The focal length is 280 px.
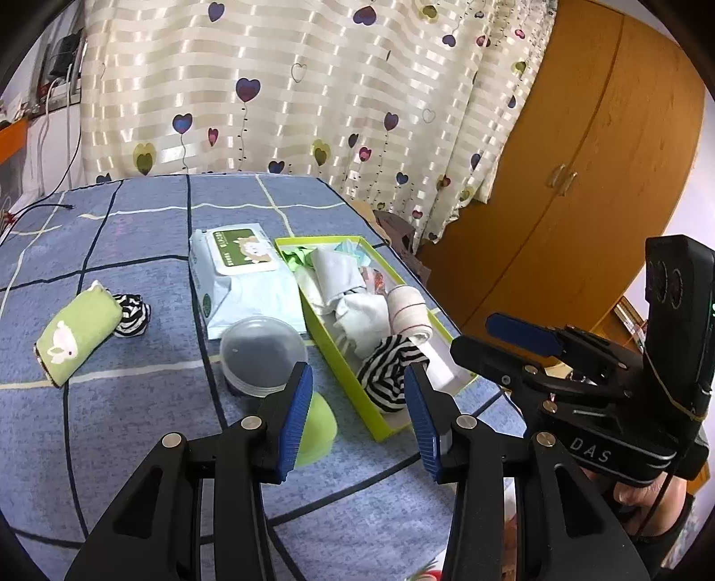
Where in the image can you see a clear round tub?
(264, 353)

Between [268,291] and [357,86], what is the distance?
62.1 cm

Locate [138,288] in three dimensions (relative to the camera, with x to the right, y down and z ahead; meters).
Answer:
(-0.257, -0.014, 0.251)

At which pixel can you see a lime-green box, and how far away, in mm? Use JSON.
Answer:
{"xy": [330, 346], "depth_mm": 268}

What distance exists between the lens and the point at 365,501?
187 millimetres

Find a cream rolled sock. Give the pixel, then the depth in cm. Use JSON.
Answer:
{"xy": [409, 313], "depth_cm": 32.1}

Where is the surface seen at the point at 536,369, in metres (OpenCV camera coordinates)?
(0.086, 0.033, 0.107)

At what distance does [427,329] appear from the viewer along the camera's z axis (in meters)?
0.313

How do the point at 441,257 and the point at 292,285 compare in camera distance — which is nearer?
the point at 292,285

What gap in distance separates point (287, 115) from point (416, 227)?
679mm

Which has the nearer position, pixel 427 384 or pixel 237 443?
pixel 237 443

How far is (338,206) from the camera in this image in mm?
558

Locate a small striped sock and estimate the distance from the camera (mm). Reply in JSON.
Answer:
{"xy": [132, 313], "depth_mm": 202}

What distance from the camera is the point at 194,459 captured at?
0.203 feet

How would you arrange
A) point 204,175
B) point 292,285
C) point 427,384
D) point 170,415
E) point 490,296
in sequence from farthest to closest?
point 490,296
point 204,175
point 292,285
point 170,415
point 427,384

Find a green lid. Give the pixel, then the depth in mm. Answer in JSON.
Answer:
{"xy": [320, 425], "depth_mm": 173}

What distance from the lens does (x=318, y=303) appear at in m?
0.310

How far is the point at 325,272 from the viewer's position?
30.6cm

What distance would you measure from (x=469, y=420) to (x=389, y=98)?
877 millimetres

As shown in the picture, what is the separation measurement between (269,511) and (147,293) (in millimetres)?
261

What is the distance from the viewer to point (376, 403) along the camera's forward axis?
245mm

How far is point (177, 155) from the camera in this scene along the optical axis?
1.466ft

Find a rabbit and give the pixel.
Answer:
[76,326]
